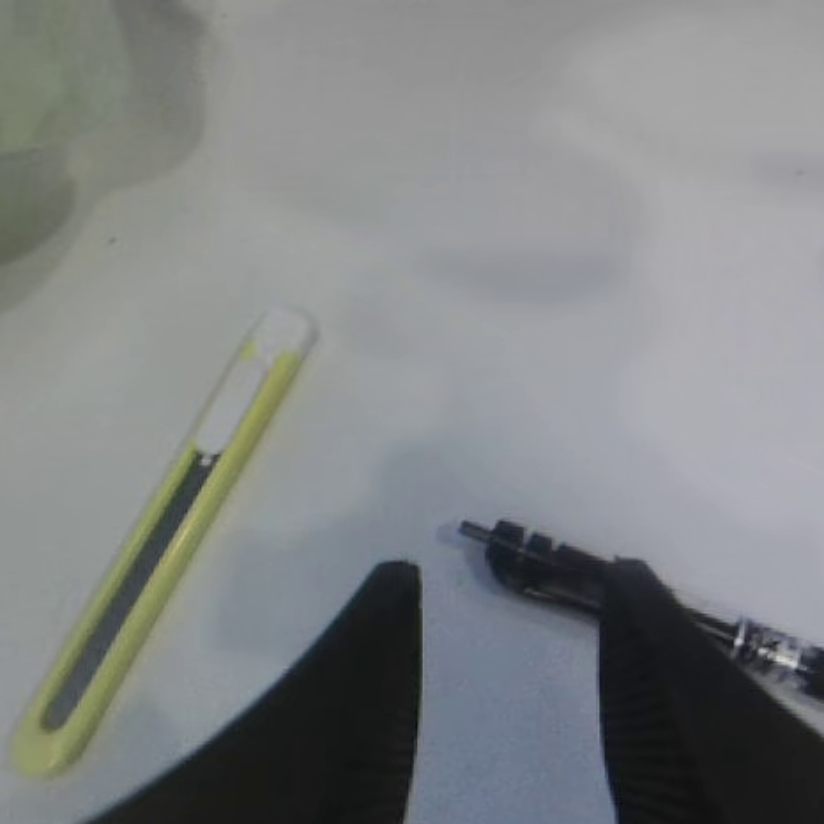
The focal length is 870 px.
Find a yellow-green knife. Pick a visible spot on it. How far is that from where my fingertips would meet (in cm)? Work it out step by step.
Where the fingertips would meet: pixel (513, 626), depth ~ 12.0 cm
Yellow-green knife: pixel (170, 540), depth ~ 22.3 cm
Forward = object depth - fingertip depth = 22.3 - 12.0 = 10.3 cm
Right of the fingertips ~ -8.5 cm
Down from the fingertips ~ 0.5 cm
Straight-line distance = sqrt(forward**2 + right**2 + down**2) = sqrt(10.3**2 + (-8.5)**2 + 0.5**2) = 13.4 cm
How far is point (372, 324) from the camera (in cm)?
26.5
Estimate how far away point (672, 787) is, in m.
0.081
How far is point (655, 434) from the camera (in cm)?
25.0
